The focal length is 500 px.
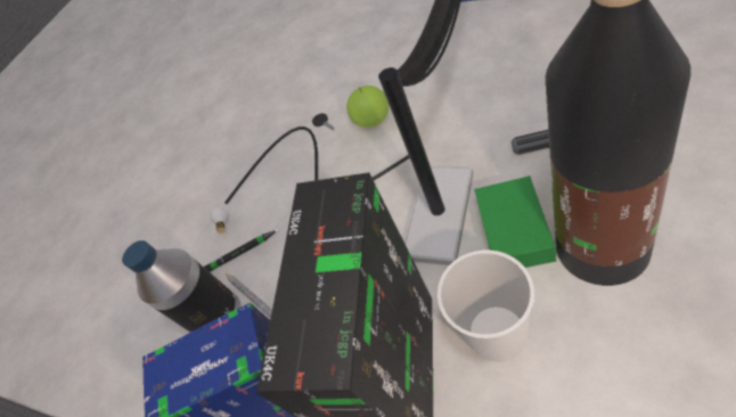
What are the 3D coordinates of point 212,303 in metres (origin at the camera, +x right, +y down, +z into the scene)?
(-0.172, 0.104, 0.561)

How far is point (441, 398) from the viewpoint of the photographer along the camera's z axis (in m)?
0.484

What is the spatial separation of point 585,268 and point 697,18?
1.344 feet

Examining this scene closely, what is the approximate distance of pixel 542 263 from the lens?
524 millimetres

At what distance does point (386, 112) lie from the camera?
2.289 ft

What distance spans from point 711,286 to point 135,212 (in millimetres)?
744

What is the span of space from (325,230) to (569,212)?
0.696 feet

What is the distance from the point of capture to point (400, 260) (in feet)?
1.411

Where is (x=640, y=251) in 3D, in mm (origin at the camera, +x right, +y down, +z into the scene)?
(239, 37, 449)

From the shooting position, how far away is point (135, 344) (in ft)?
2.076

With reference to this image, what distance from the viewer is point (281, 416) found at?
436mm

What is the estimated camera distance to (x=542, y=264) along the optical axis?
526 millimetres

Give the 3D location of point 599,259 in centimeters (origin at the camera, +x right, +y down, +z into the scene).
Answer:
(20.7, 4.5, 45.7)

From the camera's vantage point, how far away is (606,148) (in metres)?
0.339

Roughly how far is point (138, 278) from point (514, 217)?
1.281 feet

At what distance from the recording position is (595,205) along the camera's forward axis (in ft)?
1.296
